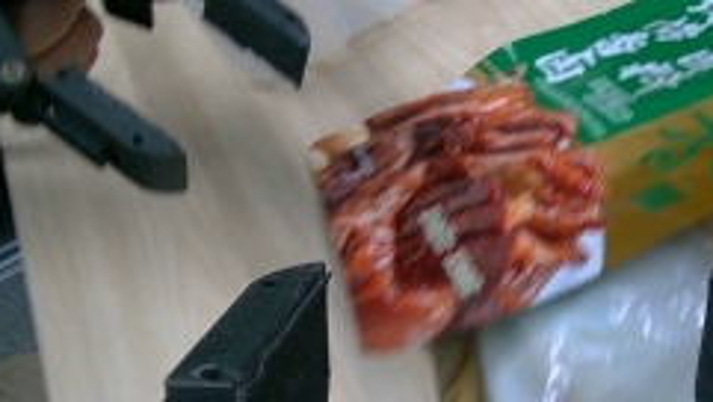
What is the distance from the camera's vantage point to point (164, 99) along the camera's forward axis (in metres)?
0.37

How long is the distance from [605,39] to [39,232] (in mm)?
281

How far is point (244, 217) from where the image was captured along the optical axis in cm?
29.9

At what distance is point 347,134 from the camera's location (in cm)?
30.9

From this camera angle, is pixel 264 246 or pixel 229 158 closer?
pixel 264 246

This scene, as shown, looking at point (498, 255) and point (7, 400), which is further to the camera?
point (7, 400)

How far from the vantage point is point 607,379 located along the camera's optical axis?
162mm

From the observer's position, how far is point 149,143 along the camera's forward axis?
184mm

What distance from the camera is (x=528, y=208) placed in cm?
20.6

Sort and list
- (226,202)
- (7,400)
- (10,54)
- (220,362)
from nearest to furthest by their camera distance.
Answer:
(220,362)
(10,54)
(226,202)
(7,400)

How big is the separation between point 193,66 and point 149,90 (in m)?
0.03

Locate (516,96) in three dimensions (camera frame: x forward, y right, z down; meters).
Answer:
(0.267, 0.067, -0.044)

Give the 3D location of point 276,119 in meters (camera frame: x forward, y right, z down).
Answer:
(0.334, -0.038, -0.040)

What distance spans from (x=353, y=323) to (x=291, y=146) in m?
0.11

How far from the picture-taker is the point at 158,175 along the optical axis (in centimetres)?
18.8

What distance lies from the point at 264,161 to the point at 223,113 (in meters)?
0.05

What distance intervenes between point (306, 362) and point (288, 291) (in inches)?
0.40

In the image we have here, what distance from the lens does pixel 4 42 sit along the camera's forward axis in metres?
0.19

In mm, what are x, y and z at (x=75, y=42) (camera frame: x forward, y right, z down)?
(267, -105, -59)

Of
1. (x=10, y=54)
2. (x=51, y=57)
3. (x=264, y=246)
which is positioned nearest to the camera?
(x=10, y=54)

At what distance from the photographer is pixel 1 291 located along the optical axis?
1.30 m

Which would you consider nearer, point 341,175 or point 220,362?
point 220,362

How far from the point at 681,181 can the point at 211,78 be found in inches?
10.31
